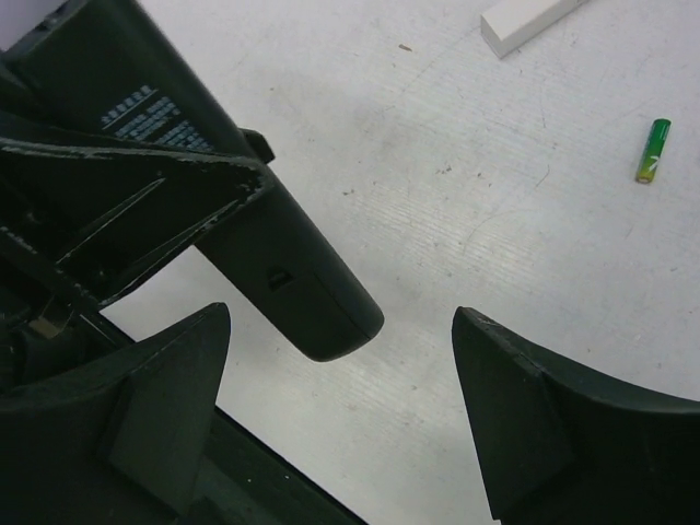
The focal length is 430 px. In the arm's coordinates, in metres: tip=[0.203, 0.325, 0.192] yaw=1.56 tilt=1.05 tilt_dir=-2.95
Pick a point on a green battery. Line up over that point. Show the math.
Green battery: pixel (662, 126)
Where the gripper would land: (421, 320)
Offset right in the image ≈ 0.166 m
Offset up in the image ≈ 0.130 m
Image right, in the arm's axes = (cos(yaw), sin(yaw)) = (cos(1.56), sin(1.56)) = (0.011, 1.000)
Image up, in the arm's axes = (-sin(yaw), cos(yaw)) = (-1.000, 0.011)
Move = offset right × image right + offset up × image up = 0.166 × (0.011, 1.000) + 0.130 × (-1.000, 0.011) = (-0.128, 0.167) m
Goal = tip + move = (0.203, 0.325) + (-0.128, 0.167) = (0.075, 0.492) m
Length of the move = √((-0.128)² + 0.167²) = 0.210 m
Lined up before the move (within 0.02 m)? 0.210 ≥ 0.02, so no
